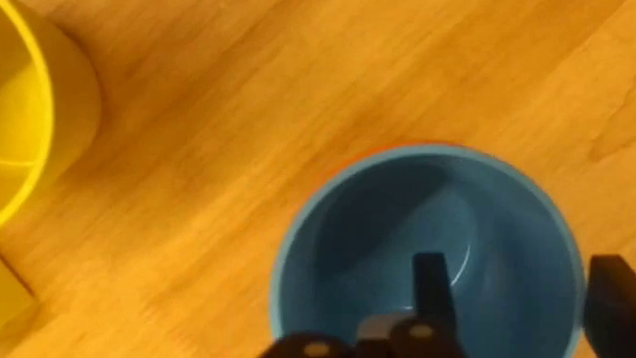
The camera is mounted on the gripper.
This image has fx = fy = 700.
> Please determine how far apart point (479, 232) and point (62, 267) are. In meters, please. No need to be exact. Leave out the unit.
0.16
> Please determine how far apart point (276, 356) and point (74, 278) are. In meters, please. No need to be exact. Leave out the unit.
0.18
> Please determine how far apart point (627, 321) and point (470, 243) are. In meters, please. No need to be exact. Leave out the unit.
0.12
